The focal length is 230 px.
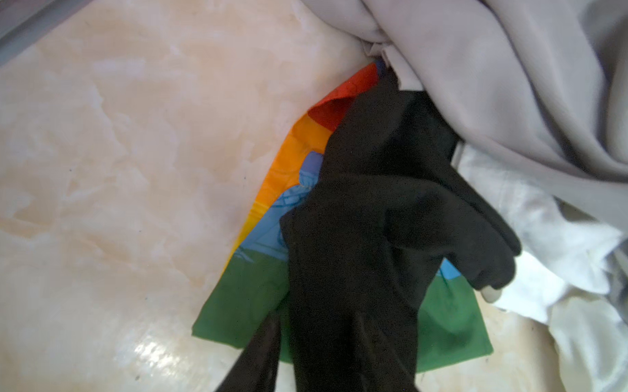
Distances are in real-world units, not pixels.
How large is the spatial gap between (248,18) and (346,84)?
7.1 cm

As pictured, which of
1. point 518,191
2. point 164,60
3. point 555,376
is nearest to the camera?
point 518,191

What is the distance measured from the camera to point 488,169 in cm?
10.6

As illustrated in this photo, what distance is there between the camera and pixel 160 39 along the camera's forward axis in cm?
12.6

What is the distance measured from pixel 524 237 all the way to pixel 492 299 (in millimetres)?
46

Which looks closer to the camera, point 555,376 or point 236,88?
point 236,88

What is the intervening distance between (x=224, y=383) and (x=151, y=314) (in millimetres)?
71

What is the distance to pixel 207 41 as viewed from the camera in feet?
0.433

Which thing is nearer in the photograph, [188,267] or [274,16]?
[188,267]

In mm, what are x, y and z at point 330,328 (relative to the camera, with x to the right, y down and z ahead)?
(6, 46, 86)

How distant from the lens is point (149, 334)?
109 millimetres

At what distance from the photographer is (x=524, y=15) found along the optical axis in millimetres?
100

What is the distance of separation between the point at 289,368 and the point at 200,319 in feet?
0.175

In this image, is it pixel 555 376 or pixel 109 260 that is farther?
pixel 555 376

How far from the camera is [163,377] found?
0.355ft

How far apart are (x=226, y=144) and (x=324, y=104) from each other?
2.35 inches

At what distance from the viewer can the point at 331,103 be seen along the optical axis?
0.438 ft

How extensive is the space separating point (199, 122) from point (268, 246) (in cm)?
7.4

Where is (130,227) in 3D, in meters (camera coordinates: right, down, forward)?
(-0.089, 0.014, 0.112)

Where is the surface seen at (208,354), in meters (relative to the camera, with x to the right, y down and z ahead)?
(-0.051, 0.072, 0.113)

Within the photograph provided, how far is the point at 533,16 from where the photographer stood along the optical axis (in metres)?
0.099

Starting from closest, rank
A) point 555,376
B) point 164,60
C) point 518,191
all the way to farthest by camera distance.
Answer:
1. point 518,191
2. point 164,60
3. point 555,376

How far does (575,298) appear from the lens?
128mm
